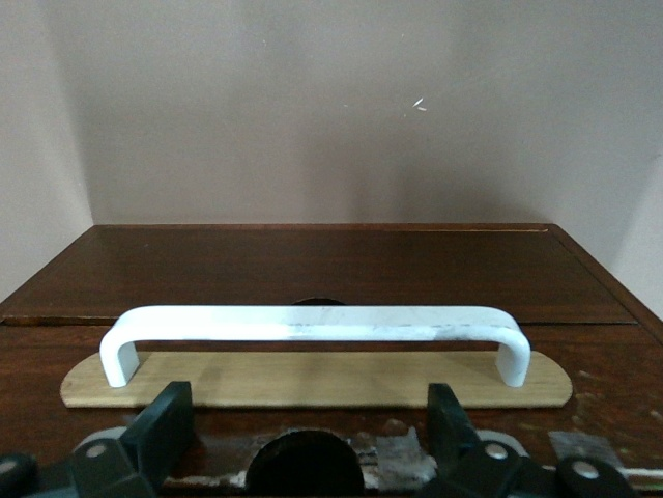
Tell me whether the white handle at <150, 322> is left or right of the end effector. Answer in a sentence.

For alignment with the white handle at <150, 322>, the direction of travel is left.

